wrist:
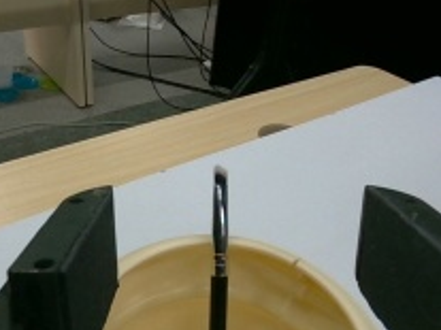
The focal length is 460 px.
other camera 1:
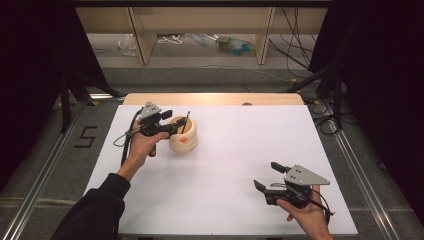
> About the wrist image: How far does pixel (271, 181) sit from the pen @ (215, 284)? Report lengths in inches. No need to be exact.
8
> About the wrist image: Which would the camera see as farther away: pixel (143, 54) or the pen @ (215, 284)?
pixel (143, 54)
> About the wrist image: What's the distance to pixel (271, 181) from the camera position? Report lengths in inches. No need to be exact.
14
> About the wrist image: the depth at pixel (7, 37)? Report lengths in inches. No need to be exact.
85
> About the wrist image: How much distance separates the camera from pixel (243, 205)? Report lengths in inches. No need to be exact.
13
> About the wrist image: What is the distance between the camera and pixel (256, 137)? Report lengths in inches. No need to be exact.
18
